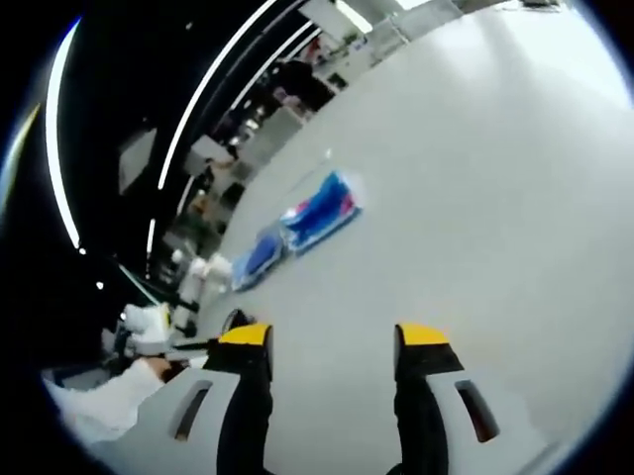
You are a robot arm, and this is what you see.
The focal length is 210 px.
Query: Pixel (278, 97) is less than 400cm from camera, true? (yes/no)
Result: yes
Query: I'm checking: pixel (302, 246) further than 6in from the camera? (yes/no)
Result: yes
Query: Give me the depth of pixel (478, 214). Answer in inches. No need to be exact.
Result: approximately 6in
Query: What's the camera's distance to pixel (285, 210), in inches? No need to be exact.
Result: approximately 18in
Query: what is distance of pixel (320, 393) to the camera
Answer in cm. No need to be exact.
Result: approximately 16cm
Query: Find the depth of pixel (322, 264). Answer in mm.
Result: approximately 267mm
